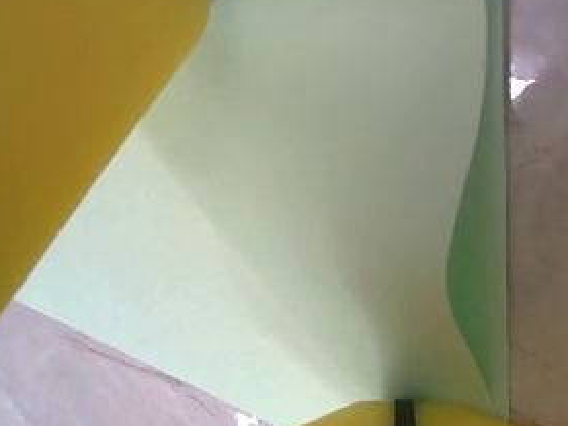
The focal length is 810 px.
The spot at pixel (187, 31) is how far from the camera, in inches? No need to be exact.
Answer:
3 in.
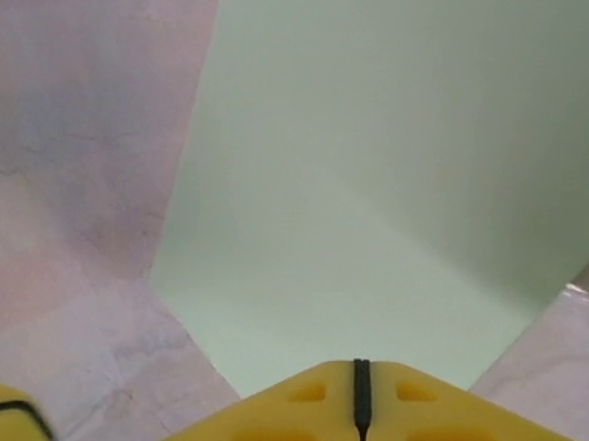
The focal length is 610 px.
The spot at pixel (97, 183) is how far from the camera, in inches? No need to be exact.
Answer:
8 in.
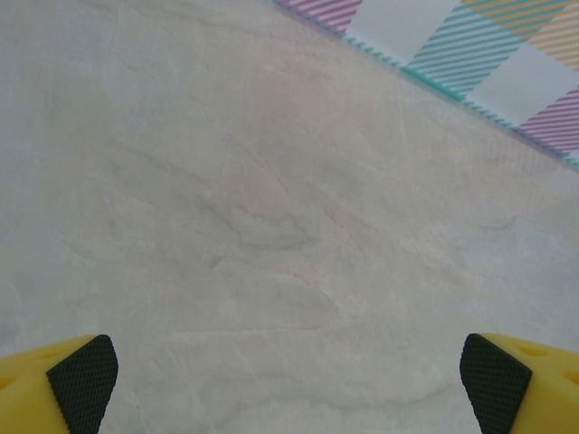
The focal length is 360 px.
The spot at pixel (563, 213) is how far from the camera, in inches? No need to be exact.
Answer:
16 in.
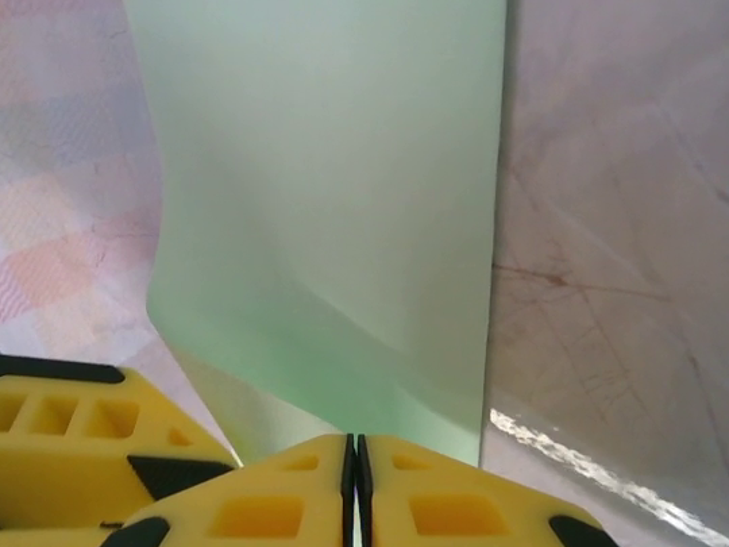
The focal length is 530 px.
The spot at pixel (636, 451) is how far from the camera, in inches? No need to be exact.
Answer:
3 in.
